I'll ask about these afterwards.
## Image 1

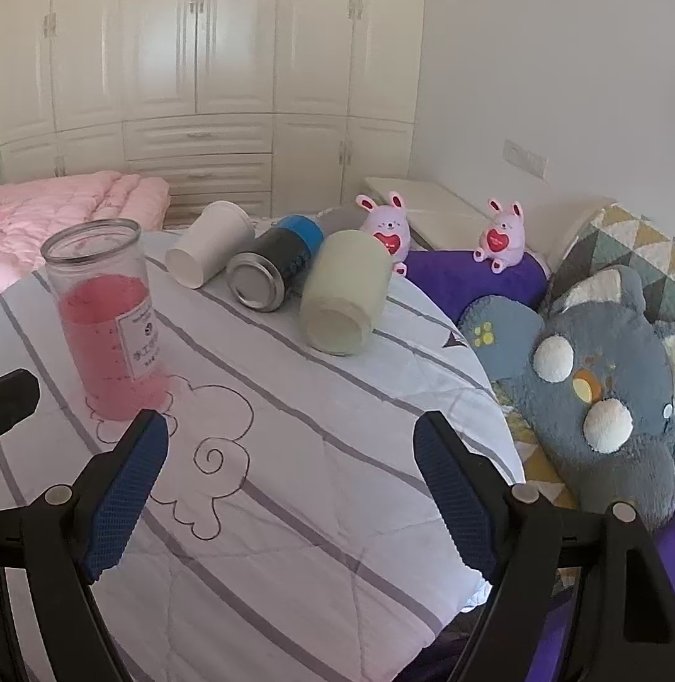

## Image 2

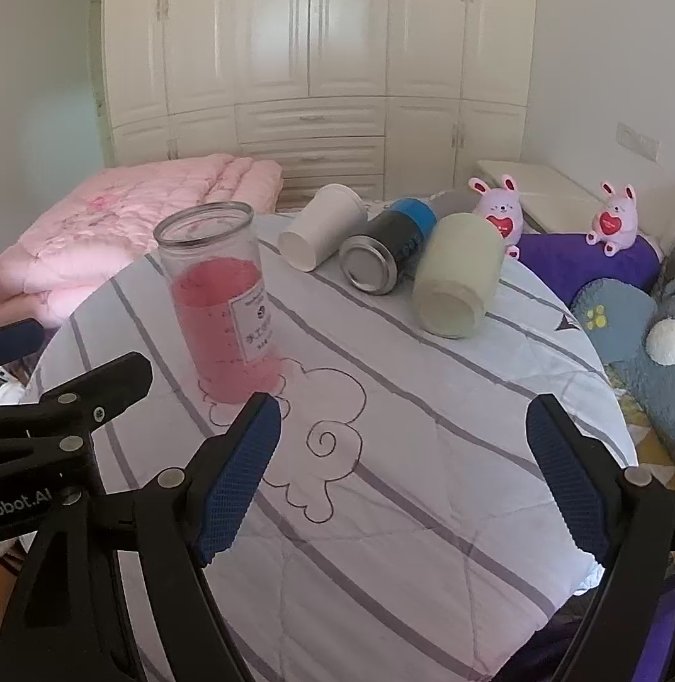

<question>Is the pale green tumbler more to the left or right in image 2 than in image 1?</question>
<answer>Right</answer>
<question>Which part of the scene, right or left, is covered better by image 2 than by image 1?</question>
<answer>Left</answer>
